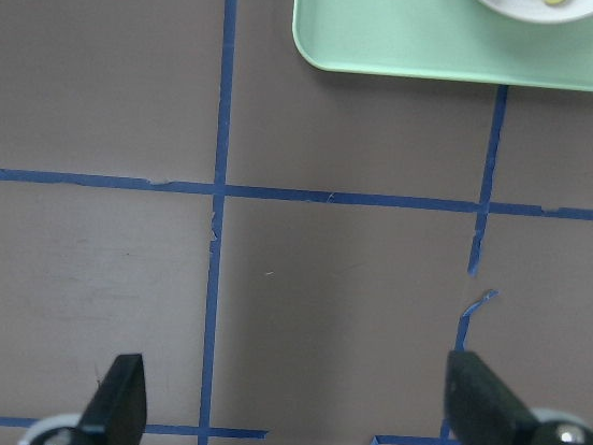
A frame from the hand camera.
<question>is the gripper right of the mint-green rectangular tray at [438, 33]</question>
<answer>no</answer>
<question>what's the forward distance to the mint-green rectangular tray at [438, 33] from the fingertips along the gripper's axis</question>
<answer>307 millimeters</answer>
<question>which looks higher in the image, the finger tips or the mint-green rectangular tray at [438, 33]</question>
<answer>the mint-green rectangular tray at [438, 33]</answer>
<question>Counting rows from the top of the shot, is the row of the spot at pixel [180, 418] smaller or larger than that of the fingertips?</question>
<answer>larger</answer>
